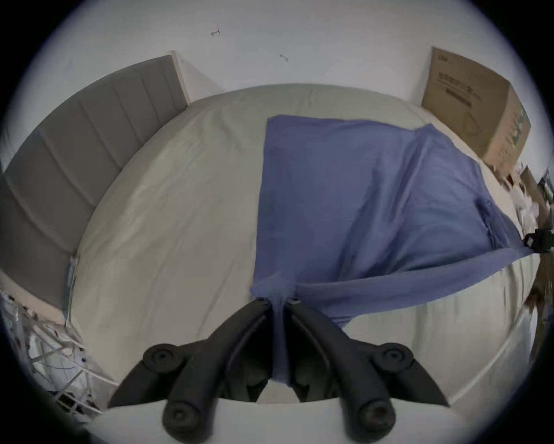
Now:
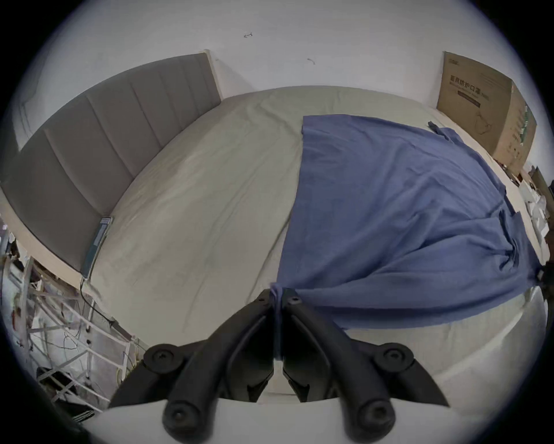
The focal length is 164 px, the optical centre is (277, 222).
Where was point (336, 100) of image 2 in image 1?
[305, 100]
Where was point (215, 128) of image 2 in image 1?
[169, 145]
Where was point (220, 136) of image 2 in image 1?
[169, 158]
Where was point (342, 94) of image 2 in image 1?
[315, 92]
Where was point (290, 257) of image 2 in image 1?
hidden
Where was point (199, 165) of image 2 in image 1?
[144, 201]
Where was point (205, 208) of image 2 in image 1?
[145, 263]
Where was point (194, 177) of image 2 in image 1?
[138, 218]
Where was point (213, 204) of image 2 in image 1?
[151, 259]
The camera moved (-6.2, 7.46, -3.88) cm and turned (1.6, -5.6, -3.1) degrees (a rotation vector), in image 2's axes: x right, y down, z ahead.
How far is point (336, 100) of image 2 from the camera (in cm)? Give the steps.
Match in image 1: (305, 100)
Lens distortion: too large to triangulate
Estimated depth ≈ 48.4 cm
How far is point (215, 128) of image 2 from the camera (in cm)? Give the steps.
Match in image 1: (169, 145)
Lens distortion: too large to triangulate
Estimated depth ≈ 44.0 cm
